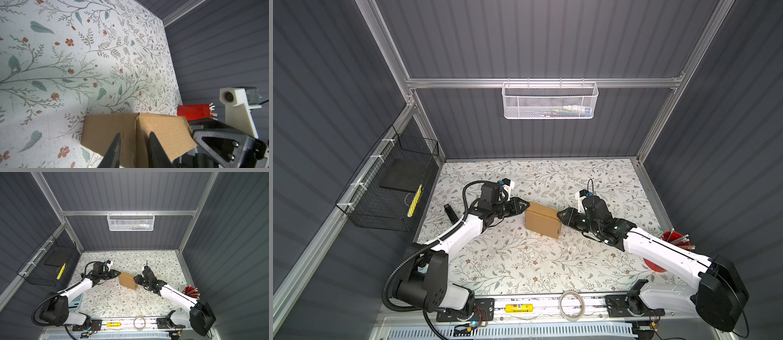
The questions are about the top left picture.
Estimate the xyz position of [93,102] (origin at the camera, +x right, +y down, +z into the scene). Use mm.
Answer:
(-95, 39, 219)

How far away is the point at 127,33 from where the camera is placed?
354 millimetres

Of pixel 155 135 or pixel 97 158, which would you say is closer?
pixel 155 135

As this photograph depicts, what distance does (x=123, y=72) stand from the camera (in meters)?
0.303

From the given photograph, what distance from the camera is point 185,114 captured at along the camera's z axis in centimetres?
52.7

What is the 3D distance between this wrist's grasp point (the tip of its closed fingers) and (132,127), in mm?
10

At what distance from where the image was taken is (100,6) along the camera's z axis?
0.284 meters

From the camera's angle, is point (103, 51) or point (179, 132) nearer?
point (179, 132)

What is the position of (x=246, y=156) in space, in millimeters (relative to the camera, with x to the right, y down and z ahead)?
(186, 113, 157)

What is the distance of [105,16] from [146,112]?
1.070 feet

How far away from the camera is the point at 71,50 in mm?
204

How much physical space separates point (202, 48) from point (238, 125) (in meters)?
0.551

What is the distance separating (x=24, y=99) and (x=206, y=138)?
1.058 ft

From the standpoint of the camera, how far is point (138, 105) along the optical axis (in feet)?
1.070

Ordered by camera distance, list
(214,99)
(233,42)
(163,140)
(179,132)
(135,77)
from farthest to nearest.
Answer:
(214,99)
(233,42)
(135,77)
(179,132)
(163,140)

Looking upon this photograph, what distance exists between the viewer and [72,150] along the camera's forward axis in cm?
17.5

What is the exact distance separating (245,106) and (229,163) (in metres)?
0.097

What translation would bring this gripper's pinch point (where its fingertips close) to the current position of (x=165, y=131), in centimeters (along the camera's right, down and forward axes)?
(4.3, 0.9, 3.4)

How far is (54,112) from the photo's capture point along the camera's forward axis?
0.166 m

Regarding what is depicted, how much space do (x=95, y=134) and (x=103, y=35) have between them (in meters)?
0.241

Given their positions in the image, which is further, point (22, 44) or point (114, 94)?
point (114, 94)

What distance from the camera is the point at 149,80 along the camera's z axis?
1.325 feet

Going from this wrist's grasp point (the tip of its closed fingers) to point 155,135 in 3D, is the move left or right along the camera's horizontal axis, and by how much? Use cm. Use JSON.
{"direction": "right", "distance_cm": 2.0}

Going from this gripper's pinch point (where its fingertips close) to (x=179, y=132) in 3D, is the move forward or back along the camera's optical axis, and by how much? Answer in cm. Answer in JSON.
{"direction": "forward", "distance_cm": 5.7}

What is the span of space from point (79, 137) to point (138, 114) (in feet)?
0.507

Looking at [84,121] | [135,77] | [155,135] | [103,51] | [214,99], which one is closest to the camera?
[155,135]

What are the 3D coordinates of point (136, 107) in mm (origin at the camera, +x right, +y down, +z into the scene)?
(6, 75, 318)
